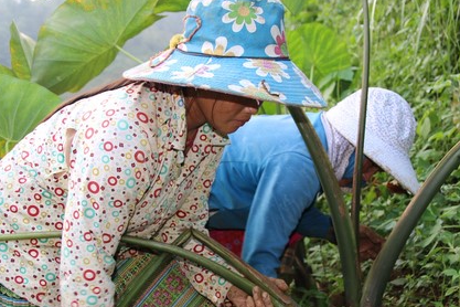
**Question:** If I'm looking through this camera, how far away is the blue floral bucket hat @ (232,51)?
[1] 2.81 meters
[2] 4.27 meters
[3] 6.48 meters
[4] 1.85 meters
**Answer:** 4

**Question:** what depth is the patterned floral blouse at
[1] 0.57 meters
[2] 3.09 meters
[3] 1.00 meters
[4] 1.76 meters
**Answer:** 4

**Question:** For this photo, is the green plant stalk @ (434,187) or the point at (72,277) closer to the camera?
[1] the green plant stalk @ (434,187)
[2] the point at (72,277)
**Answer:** 2

